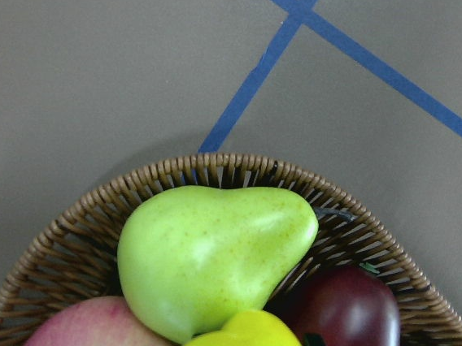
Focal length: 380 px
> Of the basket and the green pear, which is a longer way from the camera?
basket
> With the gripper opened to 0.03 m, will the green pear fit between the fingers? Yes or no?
no
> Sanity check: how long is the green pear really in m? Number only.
0.089
